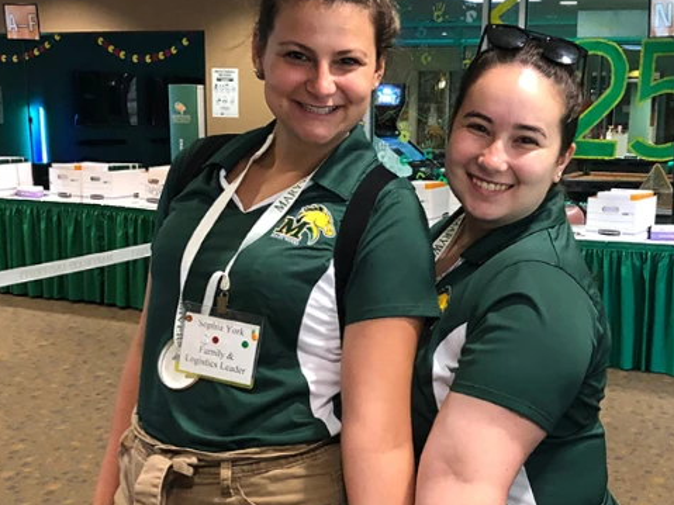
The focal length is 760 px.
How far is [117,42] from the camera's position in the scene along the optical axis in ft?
24.0

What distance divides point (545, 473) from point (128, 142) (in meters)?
8.34

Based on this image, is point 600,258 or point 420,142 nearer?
point 600,258

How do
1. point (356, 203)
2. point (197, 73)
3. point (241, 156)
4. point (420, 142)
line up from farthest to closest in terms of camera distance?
point (197, 73), point (420, 142), point (241, 156), point (356, 203)

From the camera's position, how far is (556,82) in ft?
3.20

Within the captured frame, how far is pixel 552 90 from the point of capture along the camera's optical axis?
969mm

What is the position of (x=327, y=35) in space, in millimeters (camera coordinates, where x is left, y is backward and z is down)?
(12, -951, -270)

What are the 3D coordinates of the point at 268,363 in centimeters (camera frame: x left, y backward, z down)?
(9, -95, 14)

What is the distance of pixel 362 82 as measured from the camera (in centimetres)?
99

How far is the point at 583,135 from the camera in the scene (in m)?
5.56

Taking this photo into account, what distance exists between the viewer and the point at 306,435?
0.94 metres

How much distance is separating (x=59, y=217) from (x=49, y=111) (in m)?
4.09

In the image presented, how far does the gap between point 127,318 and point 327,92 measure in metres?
4.07

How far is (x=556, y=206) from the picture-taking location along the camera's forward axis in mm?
1026

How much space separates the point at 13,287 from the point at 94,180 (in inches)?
42.4

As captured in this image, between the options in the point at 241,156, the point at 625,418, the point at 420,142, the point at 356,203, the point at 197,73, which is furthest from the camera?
the point at 197,73

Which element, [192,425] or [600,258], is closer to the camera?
[192,425]

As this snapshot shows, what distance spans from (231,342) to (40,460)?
2.33 meters

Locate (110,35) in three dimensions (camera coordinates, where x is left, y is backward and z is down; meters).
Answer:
(2.12, -7.25, -2.04)

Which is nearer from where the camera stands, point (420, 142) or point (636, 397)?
point (636, 397)

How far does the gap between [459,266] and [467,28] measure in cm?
530

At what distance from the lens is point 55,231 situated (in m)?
4.95

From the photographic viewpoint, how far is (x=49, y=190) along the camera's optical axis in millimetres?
5273
